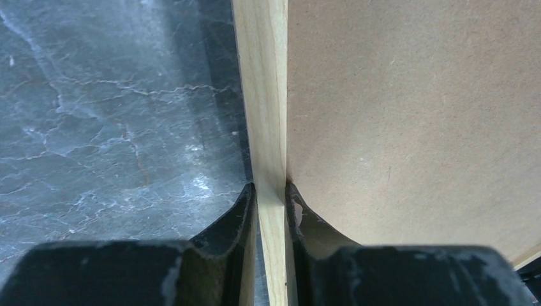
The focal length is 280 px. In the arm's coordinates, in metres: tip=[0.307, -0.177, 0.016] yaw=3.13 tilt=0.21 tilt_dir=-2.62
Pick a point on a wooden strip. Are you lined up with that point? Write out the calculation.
Wooden strip: pixel (259, 15)
Spot straight below the gripper: (271, 188)
Gap right in the image ~ -0.003 m
Gap up in the image ~ 0.088 m
Image right, in the arm's axes = (cos(yaw), sin(yaw)) = (cos(3.13), sin(3.13)) = (-1.000, 0.012)
Image up, in the arm's axes = (-sin(yaw), cos(yaw)) = (-0.012, -1.000)
Move = gap right * image right + gap up * image up = -0.003 * (-1.000, 0.012) + 0.088 * (-0.012, -1.000) = (0.002, -0.088) m
New position = tip + move = (0.307, -0.177) + (0.002, -0.088) = (0.309, -0.265) m
Distance to move = sqrt(0.002**2 + (-0.088)**2) = 0.088 m
Lined up (within 0.02 m)? 0.088 >= 0.02, so no
